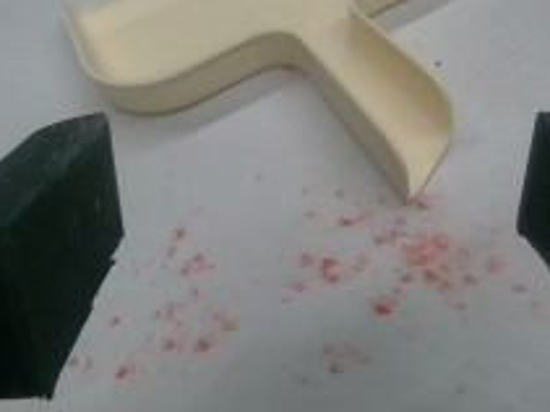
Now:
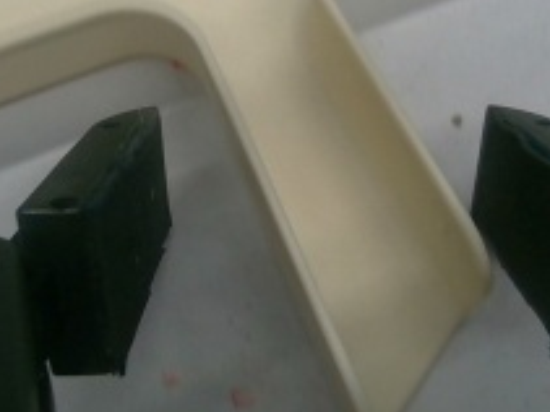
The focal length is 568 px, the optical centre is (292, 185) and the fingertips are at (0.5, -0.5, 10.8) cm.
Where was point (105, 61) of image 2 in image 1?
[255, 71]
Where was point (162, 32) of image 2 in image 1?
[285, 46]
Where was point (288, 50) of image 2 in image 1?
[345, 45]
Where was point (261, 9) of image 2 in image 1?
[332, 26]
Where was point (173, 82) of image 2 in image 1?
[287, 78]
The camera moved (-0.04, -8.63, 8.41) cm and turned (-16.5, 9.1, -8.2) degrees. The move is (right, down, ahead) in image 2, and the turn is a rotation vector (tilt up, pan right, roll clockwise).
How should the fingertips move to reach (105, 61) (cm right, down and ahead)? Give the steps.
In image 1: (255, 71)
Lens distortion: small
Corrected for the turn = (255, 71) rotated by (16.5, -9.1, 8.2) degrees = (185, -132)
Disparity in y = -132 - 61 = -193 px
Pixels from centre = -132 - 185 = -317 px
Depth = (focal length * move down - pixels from centre * move ahead) / disparity = (568 * (-8.63) - (-317) * 8.41) / (-193) = (-4901.84 - (-2665.97)) / (-193) = -2235.87 / (-193) = 11.6 cm
Right of the camera = (x - centre x) * depth / focal length = (105 - 292) * 11.6 / 568 = -3.8 cm
Down from the camera = (y - centre y) * depth / focal length = (61 - 185) * 11.6 / 568 = -2.5 cm
Offset = (right, down, depth) - fingertips = (-3.8, -2.5, 11.6) - (0.5, -0.5, 10.8) = (-4.3, -2.0, 0.8) cm
Is that point where the fingertips would close? maybe
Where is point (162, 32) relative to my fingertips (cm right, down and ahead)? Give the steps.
In image 1: (285, 46)
Lens distortion: small
Corrected for the turn = (285, 46) rotated by (16.5, -9.1, 8.2) degrees = (223, -156)
Disparity in y = -156 - 32 = -188 px
Pixels from centre = -156 - 185 = -341 px
Depth = (focal length * move down - pixels from centre * move ahead) / disparity = (568 * (-8.63) - (-341) * 8.41) / (-188) = (-4901.84 - (-2867.81)) / (-188) = -2034.03 / (-188) = 10.8 cm
Right of the camera = (x - centre x) * depth / focal length = (162 - 292) * 10.8 / 568 = -2.5 cm
Down from the camera = (y - centre y) * depth / focal length = (32 - 185) * 10.8 / 568 = -2.9 cm
Offset = (right, down, depth) - fingertips = (-2.5, -2.9, 10.8) - (0.5, -0.5, 10.8) = (-3.0, -2.4, 0.0) cm
Is that point where the fingertips would close? no
